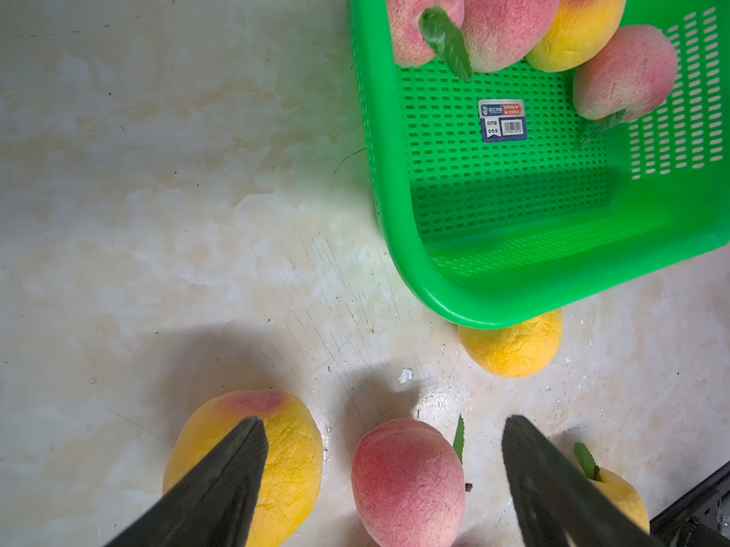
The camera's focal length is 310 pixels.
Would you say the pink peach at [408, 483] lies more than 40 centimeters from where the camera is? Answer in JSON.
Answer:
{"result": false}
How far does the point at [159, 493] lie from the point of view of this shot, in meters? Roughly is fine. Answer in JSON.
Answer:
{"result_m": 0.19}
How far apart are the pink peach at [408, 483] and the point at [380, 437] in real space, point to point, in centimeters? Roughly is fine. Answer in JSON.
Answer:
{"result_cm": 3}
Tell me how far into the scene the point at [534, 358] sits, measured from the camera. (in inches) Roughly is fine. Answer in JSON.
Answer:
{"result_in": 8}
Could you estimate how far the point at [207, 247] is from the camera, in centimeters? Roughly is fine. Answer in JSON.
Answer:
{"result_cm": 19}
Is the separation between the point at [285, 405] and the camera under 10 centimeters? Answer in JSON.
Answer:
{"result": false}
